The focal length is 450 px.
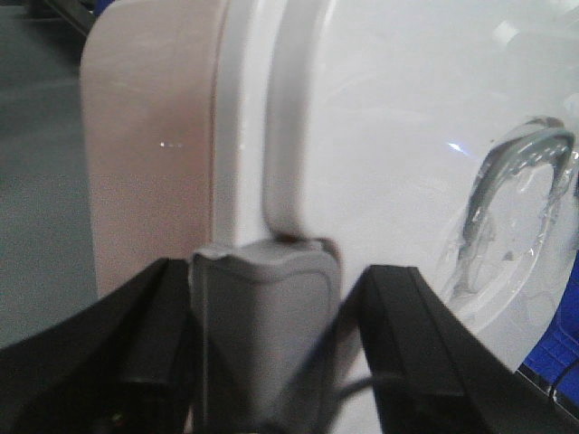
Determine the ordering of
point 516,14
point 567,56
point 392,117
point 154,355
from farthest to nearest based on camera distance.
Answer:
point 567,56, point 516,14, point 392,117, point 154,355

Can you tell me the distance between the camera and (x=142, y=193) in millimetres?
118

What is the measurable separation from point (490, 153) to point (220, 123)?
4.74 inches

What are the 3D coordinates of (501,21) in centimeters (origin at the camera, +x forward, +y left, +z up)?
(13.9, -6.9, 5.4)

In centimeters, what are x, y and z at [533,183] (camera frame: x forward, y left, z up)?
(21.0, -12.0, 0.6)

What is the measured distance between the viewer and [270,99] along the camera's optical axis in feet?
0.308

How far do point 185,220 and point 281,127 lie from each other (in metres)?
0.035

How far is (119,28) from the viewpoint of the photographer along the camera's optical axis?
0.110 m

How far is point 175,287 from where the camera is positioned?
0.328 feet

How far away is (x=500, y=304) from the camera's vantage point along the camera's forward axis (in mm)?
271

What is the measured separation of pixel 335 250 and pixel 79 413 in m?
0.065

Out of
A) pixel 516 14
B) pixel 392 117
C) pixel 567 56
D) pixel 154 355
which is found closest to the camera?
pixel 154 355

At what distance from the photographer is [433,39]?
114 mm

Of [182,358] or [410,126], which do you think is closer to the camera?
[182,358]

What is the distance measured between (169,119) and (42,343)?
0.053m

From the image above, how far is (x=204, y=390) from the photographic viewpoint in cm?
10.5

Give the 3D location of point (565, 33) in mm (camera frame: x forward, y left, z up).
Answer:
(180, -116, 66)

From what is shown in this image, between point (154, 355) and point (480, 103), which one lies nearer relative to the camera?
point (154, 355)

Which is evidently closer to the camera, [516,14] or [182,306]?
[182,306]

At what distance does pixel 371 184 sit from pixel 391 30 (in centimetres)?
3.8

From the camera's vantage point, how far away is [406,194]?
13.1 cm

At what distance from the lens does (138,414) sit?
76 millimetres

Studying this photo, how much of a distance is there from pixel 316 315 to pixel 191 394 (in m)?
0.033
